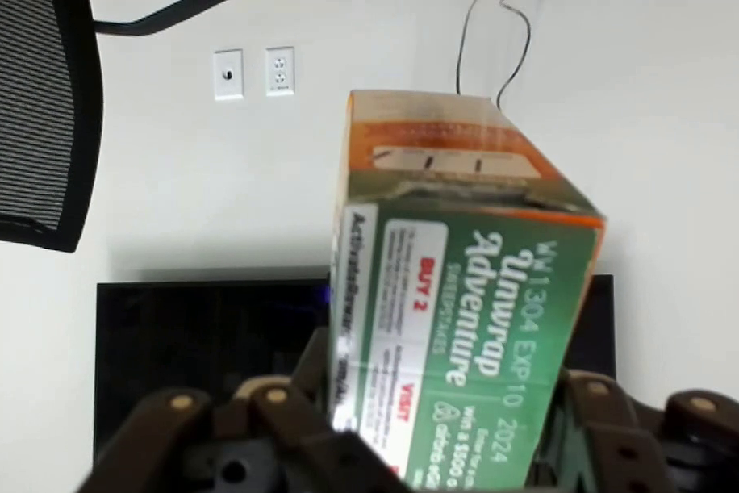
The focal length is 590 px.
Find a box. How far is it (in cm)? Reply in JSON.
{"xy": [470, 231], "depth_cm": 10.9}
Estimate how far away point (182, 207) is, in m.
1.584
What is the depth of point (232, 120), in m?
1.552
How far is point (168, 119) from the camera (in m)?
1.595
